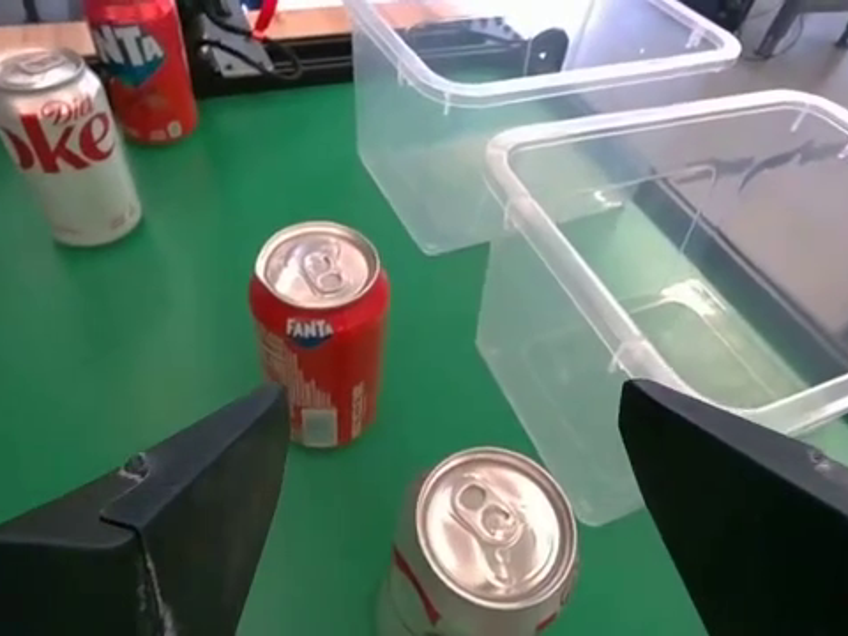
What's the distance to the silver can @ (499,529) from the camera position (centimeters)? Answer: 19.1 centimeters
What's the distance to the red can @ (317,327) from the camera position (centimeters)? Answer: 24.6 centimeters
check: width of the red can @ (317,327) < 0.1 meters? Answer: Yep
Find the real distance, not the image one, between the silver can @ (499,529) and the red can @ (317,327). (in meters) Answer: 0.111 meters
